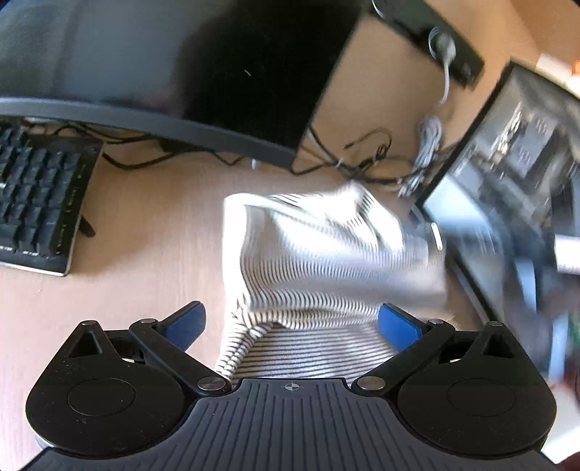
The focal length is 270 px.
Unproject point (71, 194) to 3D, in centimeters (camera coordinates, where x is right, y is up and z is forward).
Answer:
(-18.6, 3.7, 16.9)

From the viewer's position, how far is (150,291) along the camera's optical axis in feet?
0.634

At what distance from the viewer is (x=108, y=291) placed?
17.4 centimetres

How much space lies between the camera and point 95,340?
68 millimetres

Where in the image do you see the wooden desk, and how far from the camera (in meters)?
(145, 253), 0.214 meters

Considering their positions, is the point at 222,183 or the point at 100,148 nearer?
the point at 100,148

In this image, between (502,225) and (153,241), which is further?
(502,225)

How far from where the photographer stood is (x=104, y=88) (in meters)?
0.152

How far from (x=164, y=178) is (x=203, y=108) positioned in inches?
5.43

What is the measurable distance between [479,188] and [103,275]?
549mm

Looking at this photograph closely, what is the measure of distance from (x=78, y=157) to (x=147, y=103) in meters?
0.090

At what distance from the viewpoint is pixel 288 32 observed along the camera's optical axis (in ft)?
0.516

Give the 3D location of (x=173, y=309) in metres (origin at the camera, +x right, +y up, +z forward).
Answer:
(-0.093, -0.056, 0.193)

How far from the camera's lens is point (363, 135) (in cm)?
45.3

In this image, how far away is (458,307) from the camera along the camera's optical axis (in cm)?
37.1

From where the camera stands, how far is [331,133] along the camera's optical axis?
43.9 centimetres

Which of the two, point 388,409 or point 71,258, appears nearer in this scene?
point 388,409

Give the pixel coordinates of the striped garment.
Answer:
[326,253]

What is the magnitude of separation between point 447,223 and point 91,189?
55.9 cm
